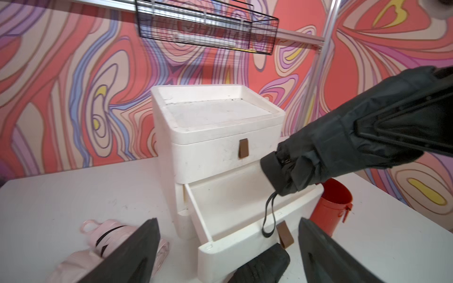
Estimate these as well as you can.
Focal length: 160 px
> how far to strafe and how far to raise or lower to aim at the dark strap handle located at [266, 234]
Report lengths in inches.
right: 2.3, down: 5.4
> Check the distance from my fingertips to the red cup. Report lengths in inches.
13.6
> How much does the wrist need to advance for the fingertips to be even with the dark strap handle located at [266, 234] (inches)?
3.5
